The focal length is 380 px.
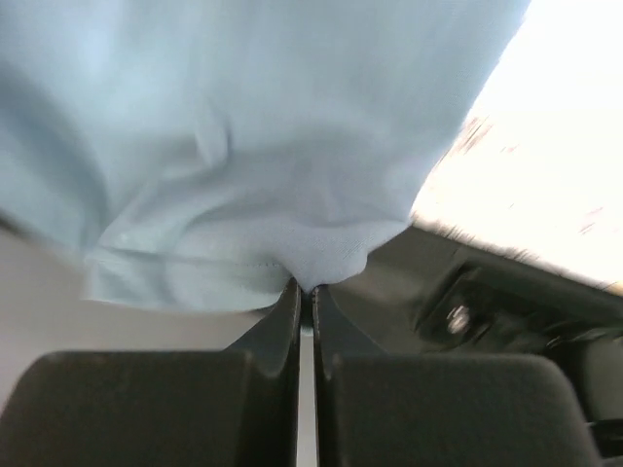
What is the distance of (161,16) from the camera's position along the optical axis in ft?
0.543

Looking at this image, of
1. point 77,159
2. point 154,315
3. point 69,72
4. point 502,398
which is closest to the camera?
point 502,398

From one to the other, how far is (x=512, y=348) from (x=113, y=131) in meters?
0.277

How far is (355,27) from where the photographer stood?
0.507ft

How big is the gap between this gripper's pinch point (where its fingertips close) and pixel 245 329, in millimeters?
163

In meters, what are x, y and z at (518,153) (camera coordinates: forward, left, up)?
(0.176, -0.096, 0.039)

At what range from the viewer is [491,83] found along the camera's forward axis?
0.160m

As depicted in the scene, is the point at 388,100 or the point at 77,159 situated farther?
the point at 77,159

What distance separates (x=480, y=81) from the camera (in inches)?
6.31

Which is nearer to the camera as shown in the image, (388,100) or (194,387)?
(194,387)

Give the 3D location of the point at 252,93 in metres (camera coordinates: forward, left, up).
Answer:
(0.178, 0.028, 0.067)

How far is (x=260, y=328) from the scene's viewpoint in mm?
95

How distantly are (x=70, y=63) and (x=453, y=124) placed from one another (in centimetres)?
18.9

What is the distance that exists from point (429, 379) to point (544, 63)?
168 millimetres

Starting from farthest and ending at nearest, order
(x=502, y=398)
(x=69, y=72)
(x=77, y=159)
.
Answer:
(x=77, y=159) → (x=69, y=72) → (x=502, y=398)

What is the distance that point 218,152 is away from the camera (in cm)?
19.5

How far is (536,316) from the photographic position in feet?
0.758

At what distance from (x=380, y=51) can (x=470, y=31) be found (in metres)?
0.036

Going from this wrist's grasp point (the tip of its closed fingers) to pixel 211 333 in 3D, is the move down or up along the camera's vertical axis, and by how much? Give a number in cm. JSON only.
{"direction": "down", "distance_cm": 5.7}

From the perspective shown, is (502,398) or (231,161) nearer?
(502,398)

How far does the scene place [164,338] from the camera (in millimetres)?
323

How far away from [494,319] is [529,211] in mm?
80

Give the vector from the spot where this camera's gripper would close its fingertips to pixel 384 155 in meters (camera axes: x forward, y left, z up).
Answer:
(0.037, -0.037, 0.059)

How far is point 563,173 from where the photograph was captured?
0.584 ft

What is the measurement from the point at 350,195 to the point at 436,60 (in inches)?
2.77

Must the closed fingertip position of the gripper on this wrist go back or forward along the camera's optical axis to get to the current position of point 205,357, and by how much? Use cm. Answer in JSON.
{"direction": "back", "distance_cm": 11.5}

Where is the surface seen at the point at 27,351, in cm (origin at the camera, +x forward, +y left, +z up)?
(38.3, 28.8, -11.5)
